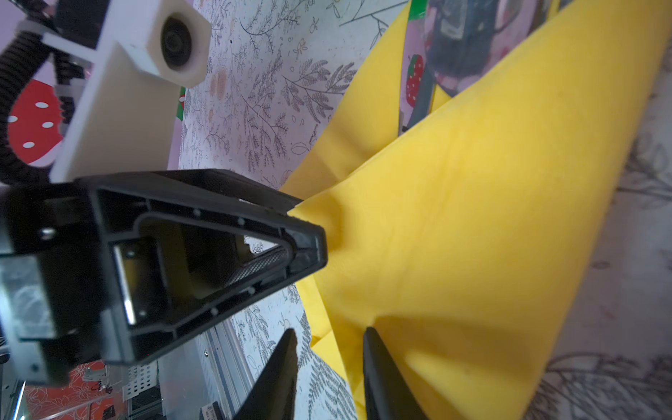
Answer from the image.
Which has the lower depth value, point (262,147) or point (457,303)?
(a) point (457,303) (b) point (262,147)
(a) point (457,303)
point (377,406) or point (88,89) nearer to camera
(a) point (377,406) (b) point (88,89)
(a) point (377,406)
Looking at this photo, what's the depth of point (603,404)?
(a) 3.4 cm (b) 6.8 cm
(b) 6.8 cm
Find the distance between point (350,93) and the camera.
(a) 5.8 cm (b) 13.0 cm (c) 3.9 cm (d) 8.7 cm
(b) 13.0 cm
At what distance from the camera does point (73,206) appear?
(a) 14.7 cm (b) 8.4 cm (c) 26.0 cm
(b) 8.4 cm
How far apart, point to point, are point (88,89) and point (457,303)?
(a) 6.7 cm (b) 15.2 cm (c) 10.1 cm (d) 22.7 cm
(b) 15.2 cm
